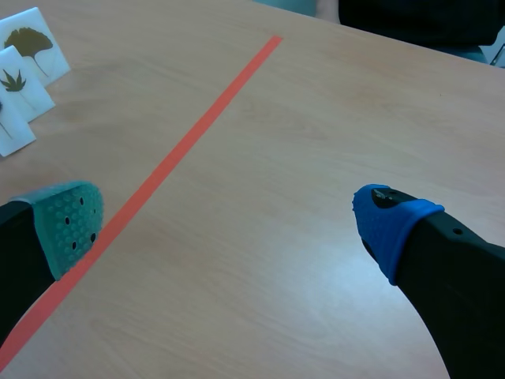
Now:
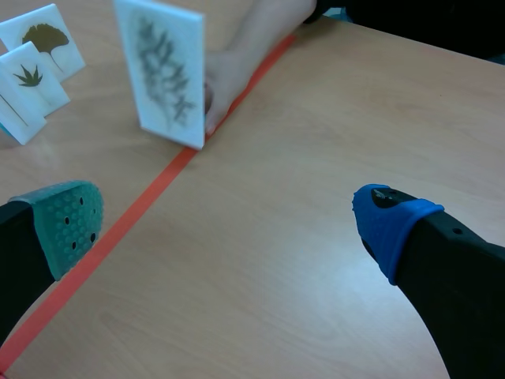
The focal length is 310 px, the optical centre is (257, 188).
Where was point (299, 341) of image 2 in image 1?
[291, 341]
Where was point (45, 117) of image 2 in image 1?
[29, 123]
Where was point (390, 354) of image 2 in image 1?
[382, 351]
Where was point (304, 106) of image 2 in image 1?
[292, 107]
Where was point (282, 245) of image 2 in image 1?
[273, 246]
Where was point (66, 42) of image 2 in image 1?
[50, 46]
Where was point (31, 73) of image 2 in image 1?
[14, 78]
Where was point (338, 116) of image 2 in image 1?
[325, 116]
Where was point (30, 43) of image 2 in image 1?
[12, 47]
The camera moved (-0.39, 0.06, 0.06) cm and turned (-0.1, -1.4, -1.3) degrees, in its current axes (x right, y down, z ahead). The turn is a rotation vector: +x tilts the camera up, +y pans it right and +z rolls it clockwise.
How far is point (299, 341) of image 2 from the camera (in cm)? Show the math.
Same point in image 1: (291, 341)
Lens distortion: small
Corrected for the turn = (291, 341) rotated by (0.1, 1.4, 1.3) degrees = (295, 342)
Shift in x = 295 − 299 = -4 px, too small to triangulate
Estimated depth ≈ 29.1 cm
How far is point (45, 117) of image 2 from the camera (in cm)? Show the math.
Same point in image 1: (29, 123)
Lens distortion: small
Corrected for the turn = (29, 123) rotated by (0.1, 1.4, 1.3) degrees = (42, 119)
Shift in x = 42 − 45 = -3 px, too small to triangulate
Estimated depth ≈ 44.5 cm
